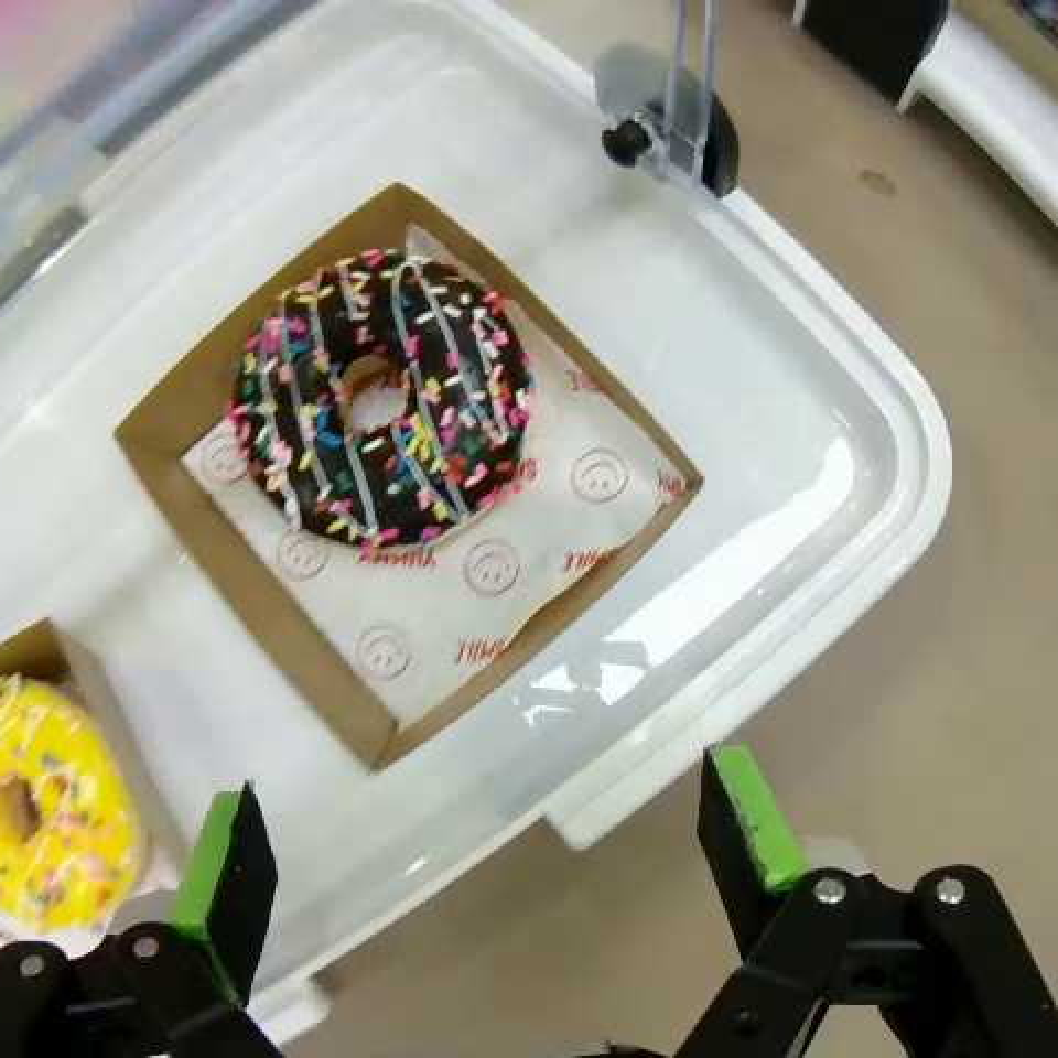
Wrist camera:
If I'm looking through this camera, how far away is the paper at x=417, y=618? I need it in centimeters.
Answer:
25.8 centimeters
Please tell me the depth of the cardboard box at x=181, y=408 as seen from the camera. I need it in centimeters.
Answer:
25.7 centimeters
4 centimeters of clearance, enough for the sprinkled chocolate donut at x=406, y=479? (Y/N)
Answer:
N
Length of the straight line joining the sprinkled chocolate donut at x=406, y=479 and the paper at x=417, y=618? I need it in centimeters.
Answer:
5.4 centimeters
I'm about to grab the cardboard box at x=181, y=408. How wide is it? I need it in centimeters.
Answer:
13.2 centimeters
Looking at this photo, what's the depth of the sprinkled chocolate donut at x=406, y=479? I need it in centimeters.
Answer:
22.5 centimeters
